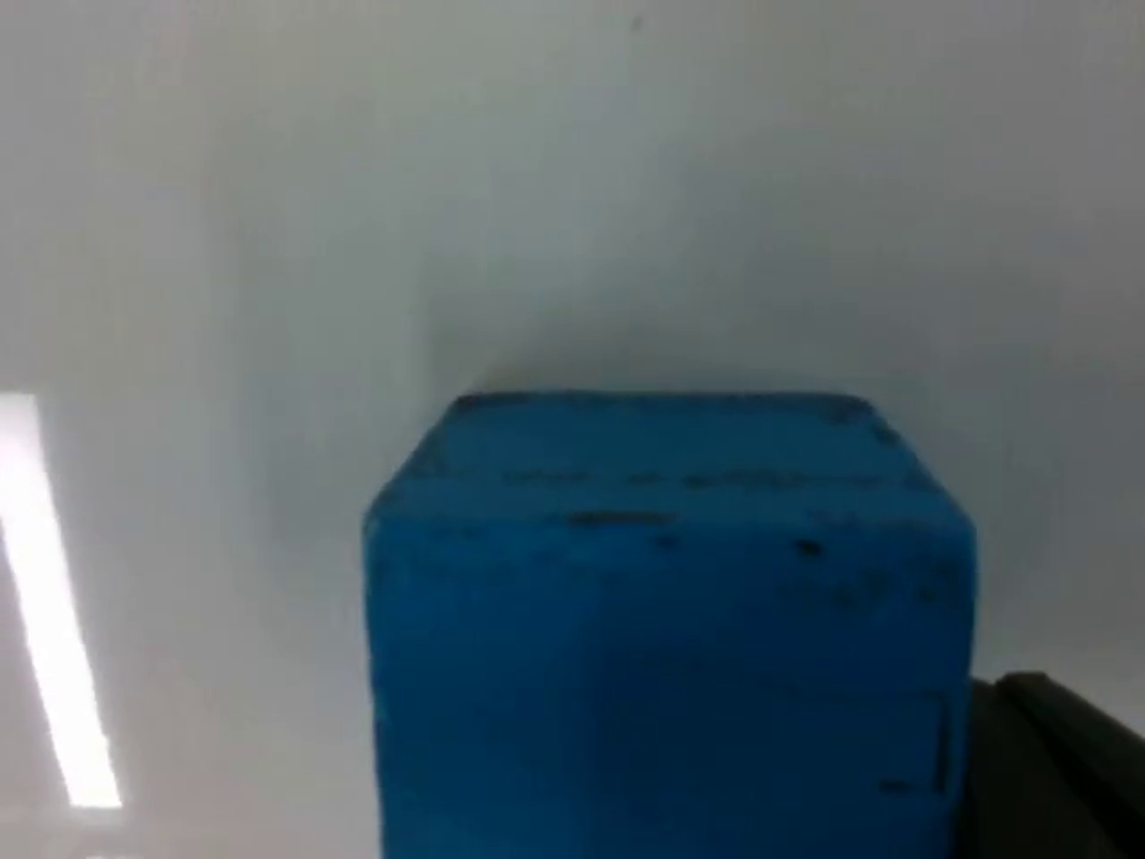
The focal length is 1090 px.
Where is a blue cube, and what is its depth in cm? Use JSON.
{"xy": [670, 625], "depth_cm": 8.9}
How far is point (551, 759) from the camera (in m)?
0.09
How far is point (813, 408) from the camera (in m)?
0.13
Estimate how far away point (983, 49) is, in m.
0.12
